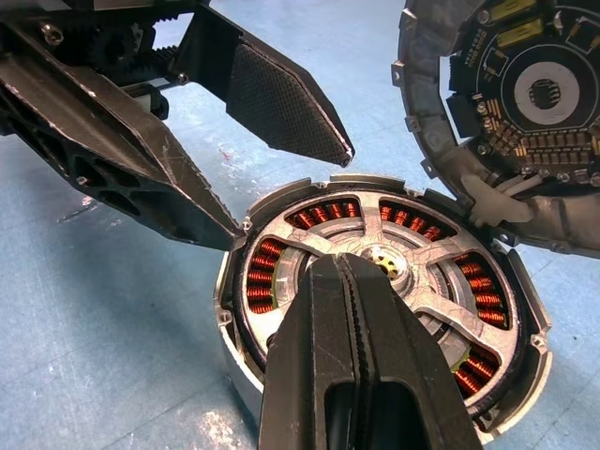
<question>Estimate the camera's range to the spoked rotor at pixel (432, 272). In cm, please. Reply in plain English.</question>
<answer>From where the picture was taken, the spoked rotor at pixel (432, 272) is about 11.4 centimetres away.</answer>
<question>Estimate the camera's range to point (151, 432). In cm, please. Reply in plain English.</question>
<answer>From where the picture was taken, point (151, 432) is about 10.4 centimetres away.</answer>
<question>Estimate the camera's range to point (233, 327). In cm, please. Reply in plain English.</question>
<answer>From where the picture was taken, point (233, 327) is about 9.5 centimetres away.</answer>
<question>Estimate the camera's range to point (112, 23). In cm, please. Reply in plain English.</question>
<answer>From where the picture was taken, point (112, 23) is about 10.4 centimetres away.</answer>
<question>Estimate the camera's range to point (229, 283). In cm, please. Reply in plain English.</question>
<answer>From where the picture was taken, point (229, 283) is about 10.4 centimetres away.</answer>
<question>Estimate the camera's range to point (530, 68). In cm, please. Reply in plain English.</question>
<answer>From where the picture was taken, point (530, 68) is about 9.4 centimetres away.</answer>
